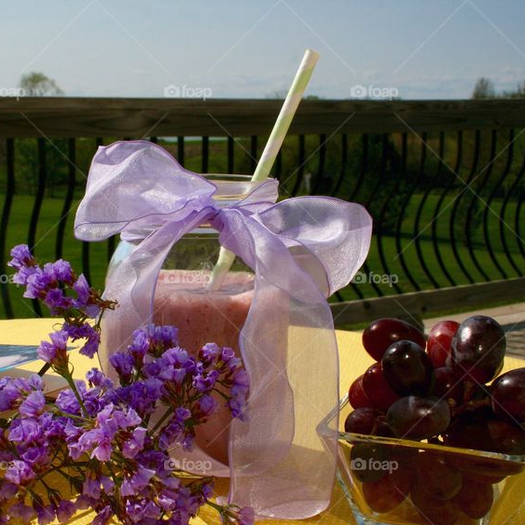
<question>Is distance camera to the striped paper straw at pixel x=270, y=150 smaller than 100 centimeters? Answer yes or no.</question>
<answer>yes</answer>
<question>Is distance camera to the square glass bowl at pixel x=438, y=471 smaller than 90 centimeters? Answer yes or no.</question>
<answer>yes</answer>
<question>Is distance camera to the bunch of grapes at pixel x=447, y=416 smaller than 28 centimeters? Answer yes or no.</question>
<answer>no</answer>
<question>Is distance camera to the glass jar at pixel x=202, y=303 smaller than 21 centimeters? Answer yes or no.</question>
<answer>no</answer>
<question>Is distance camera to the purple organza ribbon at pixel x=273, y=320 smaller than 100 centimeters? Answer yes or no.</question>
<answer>yes</answer>
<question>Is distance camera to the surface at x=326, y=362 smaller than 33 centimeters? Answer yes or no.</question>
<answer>no</answer>
